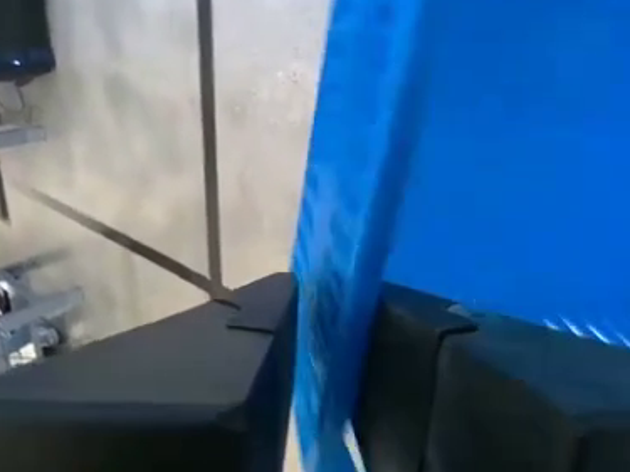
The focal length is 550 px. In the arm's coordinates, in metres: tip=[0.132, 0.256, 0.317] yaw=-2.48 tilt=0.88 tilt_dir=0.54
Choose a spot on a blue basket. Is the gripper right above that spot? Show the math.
Blue basket: at (553, 172)
Spot straight below the gripper: (519, 219)
Error right in the image ~ 0.005 m
Error up in the image ~ 0.014 m
Image right, in the arm's axes = (cos(yaw), sin(yaw)) = (cos(-2.48), sin(-2.48)) = (-0.789, -0.614)
Image up, in the arm's axes = (-sin(yaw), cos(yaw)) = (0.614, -0.789)
Move = error right * image right + error up * image up = 0.005 * (-0.789, -0.614) + 0.014 * (0.614, -0.789) = (0.005, -0.014) m
Goal = tip + move = (0.132, 0.256) + (0.005, -0.014) = (0.137, 0.242) m
Length of the move = sqrt(0.005**2 + (-0.014)**2) = 0.015 m
Lined up (within 0.02 m)? 0.015 < 0.02, so yes
